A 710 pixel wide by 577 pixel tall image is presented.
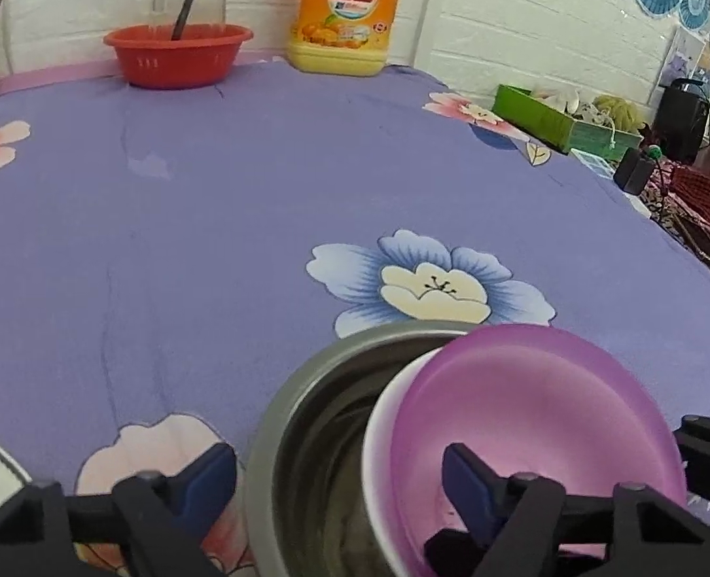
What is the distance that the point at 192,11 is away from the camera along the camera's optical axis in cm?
48.5

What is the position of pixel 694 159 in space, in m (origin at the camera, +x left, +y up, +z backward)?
(-1.039, 0.425, -1.202)

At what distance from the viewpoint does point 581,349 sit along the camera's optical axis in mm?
154

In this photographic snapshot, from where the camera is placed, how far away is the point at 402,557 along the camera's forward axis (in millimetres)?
97

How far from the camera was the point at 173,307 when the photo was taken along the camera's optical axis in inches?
8.88

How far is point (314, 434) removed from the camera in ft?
0.484

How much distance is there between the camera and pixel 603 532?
0.268 feet

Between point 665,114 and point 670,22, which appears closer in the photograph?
point 670,22

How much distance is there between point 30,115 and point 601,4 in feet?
3.651

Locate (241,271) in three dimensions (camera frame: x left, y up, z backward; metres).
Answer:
(0.060, 0.010, -0.256)

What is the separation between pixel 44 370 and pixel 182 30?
46.8 cm

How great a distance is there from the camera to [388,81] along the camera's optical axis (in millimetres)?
658

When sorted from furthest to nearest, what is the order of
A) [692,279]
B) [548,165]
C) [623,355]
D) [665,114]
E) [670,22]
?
[665,114] > [670,22] > [548,165] > [692,279] > [623,355]

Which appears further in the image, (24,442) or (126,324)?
(126,324)

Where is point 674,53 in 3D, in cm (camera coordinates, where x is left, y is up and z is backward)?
(-91.4, 70.8, -107.0)

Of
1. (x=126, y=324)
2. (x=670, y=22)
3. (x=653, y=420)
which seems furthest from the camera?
(x=670, y=22)

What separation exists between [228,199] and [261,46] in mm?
479

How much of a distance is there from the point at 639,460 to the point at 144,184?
1.075 ft

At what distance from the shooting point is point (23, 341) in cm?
18.9

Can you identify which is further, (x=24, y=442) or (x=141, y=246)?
(x=141, y=246)

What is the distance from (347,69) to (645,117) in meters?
1.042

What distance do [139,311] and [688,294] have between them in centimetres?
39.4

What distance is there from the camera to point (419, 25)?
762 millimetres
